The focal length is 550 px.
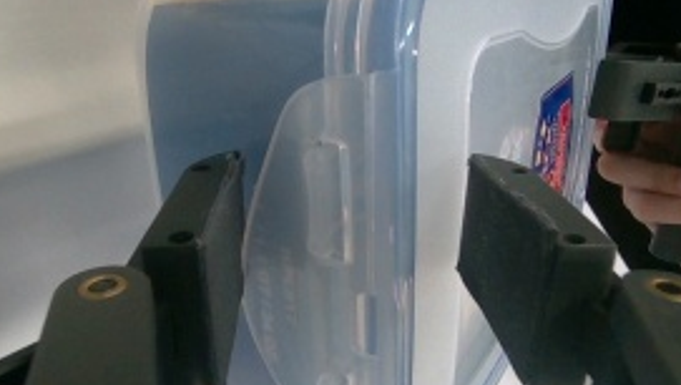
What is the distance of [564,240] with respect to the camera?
8.1 cm

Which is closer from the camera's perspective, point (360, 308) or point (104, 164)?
point (360, 308)

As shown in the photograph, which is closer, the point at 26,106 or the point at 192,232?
the point at 192,232

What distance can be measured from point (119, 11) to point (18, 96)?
0.195 ft

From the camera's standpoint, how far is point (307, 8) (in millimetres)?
103

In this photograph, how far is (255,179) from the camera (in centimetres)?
11.7

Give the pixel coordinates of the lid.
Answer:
(491, 99)

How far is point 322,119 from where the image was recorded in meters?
0.098

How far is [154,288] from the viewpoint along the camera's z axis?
3.04 inches

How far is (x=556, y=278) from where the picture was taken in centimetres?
7.9

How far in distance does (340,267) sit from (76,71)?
0.393 feet

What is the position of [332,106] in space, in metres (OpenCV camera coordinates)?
(-0.001, -0.015, 0.097)

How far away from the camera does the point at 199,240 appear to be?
7.8 cm

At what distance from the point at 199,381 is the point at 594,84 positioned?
0.223m

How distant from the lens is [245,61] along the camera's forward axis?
111mm

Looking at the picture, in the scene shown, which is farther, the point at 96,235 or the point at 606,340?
the point at 96,235

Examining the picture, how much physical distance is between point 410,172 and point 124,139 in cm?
12.4

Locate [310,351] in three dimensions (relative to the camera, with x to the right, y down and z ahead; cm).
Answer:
(-0.6, 3.4, 11.4)
